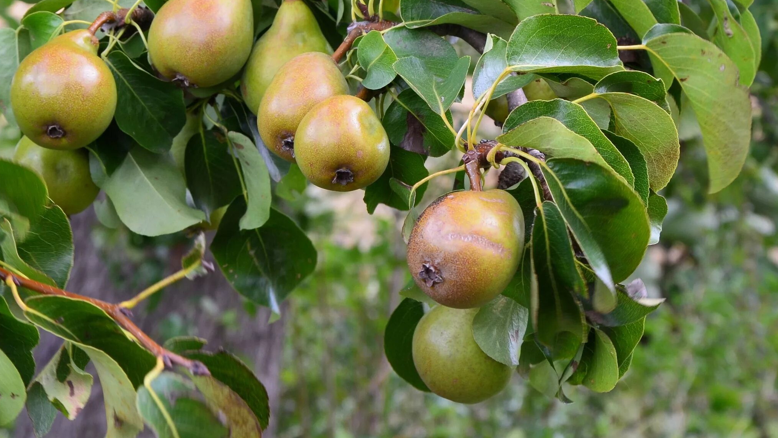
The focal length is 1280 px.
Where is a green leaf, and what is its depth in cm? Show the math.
Position in the image: (710, 99)
Edges: (681, 33), (740, 170)
Size in the image = sqrt((740 - 681)^2 + (170 - 33)^2) = 149 px
Real size: about 8.6 cm
Depth = focal length * real size / size in the image = 1280 * 8.6 / 149 = 73.9 cm
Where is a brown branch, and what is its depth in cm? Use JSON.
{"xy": [104, 307], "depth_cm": 65.9}
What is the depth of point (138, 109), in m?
0.759
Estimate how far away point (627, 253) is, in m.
0.597
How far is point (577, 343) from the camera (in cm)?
64.1
